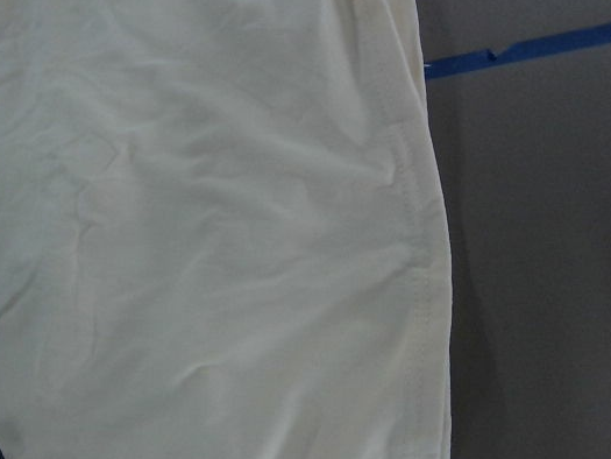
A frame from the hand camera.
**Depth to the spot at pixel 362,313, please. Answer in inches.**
11.0 in

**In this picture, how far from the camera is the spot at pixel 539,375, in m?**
0.255 m

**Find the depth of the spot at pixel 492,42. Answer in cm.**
27.4 cm

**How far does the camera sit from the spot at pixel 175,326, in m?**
0.306 m

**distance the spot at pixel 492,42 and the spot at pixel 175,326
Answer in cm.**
23.0 cm

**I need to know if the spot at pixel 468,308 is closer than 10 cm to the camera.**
No

